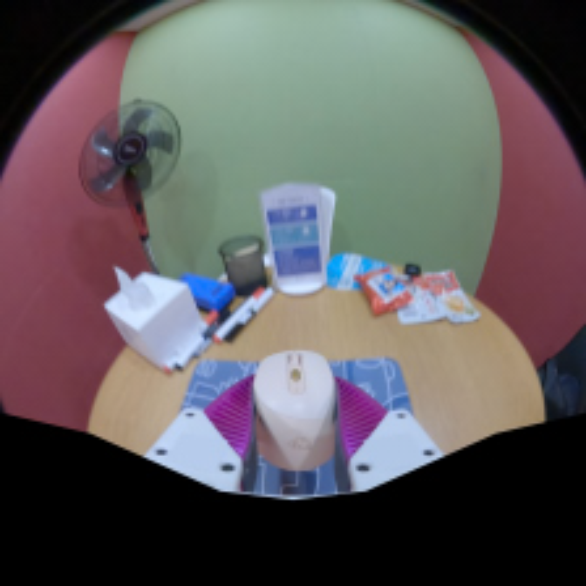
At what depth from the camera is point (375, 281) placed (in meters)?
0.42

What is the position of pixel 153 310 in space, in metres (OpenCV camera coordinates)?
(-0.204, 0.026, 0.288)

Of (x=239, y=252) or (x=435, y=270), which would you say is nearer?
(x=239, y=252)

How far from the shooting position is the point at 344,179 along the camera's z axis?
1.02 m

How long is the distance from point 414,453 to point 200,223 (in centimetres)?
134.0

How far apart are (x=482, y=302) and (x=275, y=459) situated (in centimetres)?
183.8

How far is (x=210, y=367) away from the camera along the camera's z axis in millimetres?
312

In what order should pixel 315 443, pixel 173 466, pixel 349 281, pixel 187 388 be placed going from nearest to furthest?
pixel 173 466 < pixel 315 443 < pixel 187 388 < pixel 349 281

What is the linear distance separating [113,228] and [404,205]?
165.3cm

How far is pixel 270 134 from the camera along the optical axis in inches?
35.37

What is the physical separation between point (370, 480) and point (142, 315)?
1.098 ft

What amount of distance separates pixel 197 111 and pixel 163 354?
3.792 feet

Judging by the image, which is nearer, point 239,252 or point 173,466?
point 173,466

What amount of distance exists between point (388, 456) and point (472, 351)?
0.35 m

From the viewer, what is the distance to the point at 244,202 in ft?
3.66

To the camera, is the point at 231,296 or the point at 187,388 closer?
the point at 187,388

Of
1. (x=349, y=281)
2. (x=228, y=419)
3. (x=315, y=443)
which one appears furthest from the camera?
(x=349, y=281)

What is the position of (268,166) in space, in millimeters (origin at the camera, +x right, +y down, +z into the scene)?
(-124, -618, 998)

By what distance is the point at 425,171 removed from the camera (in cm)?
93.8

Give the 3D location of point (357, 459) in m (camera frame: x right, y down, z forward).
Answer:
(0.024, 0.063, 0.067)

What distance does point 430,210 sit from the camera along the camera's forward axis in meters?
1.06

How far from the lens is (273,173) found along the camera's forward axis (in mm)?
1022

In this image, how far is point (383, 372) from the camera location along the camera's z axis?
0.29 m
